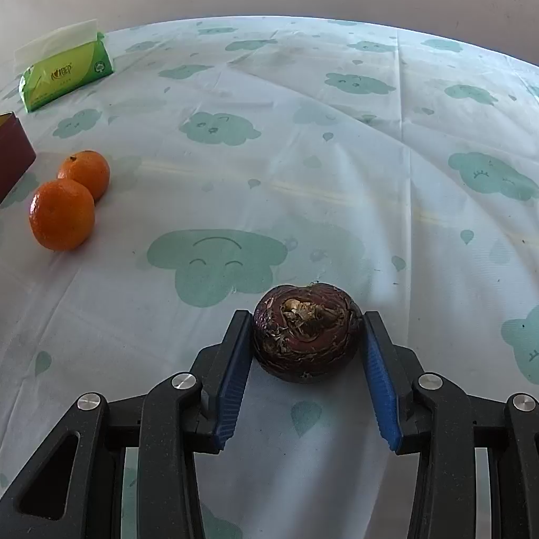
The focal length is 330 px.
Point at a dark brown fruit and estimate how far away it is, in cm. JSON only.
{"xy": [307, 331], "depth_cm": 10.2}
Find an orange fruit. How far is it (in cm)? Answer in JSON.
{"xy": [61, 217], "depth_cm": 13.3}
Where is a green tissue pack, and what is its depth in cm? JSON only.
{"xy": [66, 59], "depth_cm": 28.2}
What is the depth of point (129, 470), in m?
0.086
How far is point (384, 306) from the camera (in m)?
0.133
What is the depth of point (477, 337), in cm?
12.2
